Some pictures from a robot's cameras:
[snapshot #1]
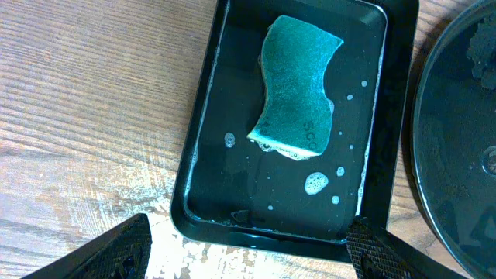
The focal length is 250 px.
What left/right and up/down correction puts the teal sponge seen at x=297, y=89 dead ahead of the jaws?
42mm to the right / 15mm up
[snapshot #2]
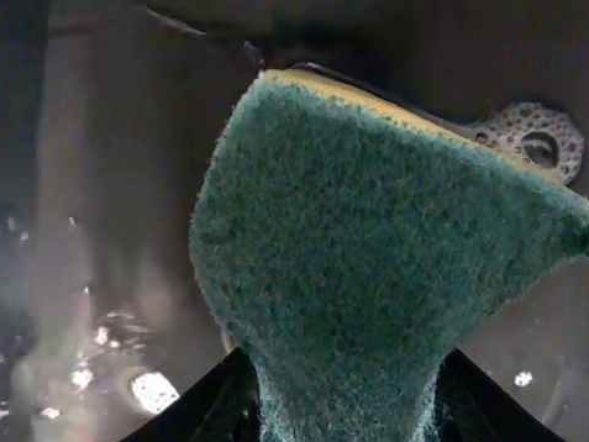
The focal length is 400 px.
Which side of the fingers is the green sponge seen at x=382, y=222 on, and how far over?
7mm to the right
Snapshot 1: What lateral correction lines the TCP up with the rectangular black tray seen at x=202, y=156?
43mm to the left
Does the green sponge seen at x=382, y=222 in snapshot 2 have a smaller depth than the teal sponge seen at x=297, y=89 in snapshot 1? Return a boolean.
true
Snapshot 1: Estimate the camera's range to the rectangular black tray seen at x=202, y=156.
233mm
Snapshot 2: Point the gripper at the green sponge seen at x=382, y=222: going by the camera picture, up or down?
up
